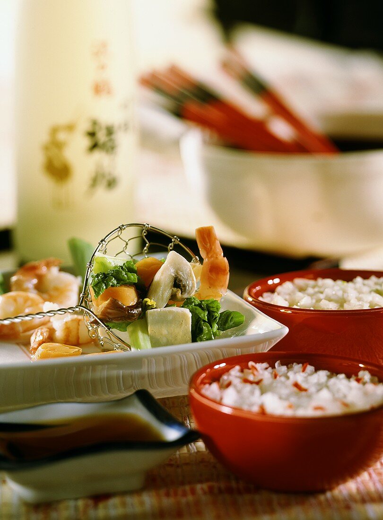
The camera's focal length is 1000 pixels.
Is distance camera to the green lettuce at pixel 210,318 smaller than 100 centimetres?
Yes
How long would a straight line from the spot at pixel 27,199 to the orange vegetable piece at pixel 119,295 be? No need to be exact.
30 centimetres
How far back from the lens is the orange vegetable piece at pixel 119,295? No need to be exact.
59 centimetres
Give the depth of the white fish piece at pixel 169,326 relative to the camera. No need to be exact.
57 centimetres
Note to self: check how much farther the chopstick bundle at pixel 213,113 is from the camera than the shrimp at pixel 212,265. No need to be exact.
30 centimetres
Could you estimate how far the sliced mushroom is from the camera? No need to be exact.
60 centimetres
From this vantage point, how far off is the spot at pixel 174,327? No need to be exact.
57 centimetres
